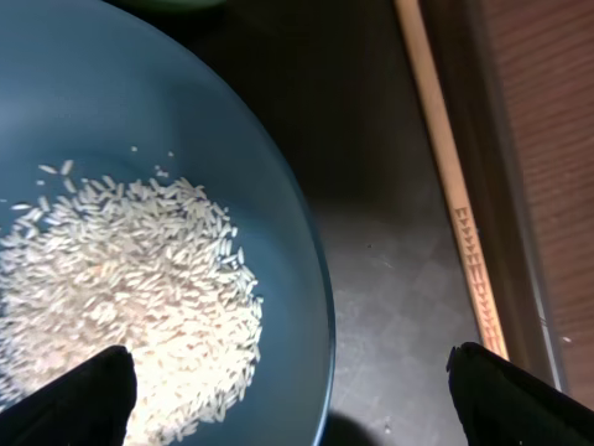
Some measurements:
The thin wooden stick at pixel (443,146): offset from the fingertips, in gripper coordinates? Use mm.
You'd move 58 millimetres right, 32 millimetres up and 76 millimetres forward.
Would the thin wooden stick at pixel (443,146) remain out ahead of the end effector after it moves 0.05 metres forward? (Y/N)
Y
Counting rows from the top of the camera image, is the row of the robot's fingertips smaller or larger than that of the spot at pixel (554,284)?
The row number is larger for the robot's fingertips.
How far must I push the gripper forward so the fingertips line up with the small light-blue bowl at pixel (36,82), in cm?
I'd say 7.5 centimetres.
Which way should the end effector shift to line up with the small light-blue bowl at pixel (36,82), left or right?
Left, I think.
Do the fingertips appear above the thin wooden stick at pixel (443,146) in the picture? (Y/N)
N.
